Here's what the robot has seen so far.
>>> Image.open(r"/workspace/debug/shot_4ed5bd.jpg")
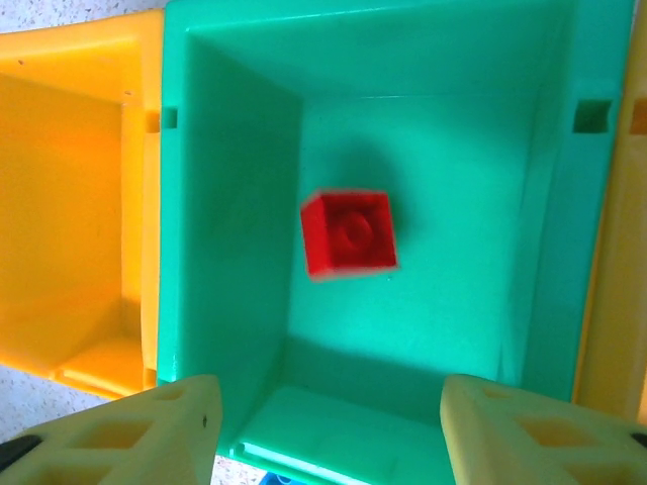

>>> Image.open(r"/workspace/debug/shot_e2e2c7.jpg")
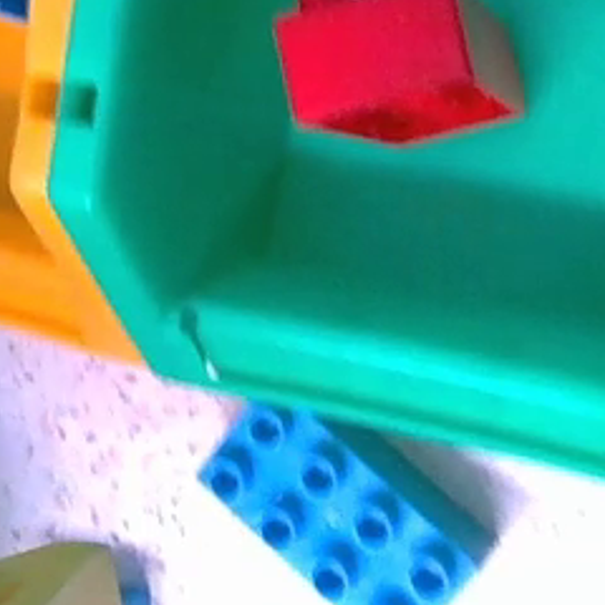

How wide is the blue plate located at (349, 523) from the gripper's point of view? Roughly 0.035m
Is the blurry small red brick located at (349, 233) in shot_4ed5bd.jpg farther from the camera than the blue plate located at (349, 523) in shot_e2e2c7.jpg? No
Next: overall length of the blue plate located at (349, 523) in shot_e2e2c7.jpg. Roughly 0.062m
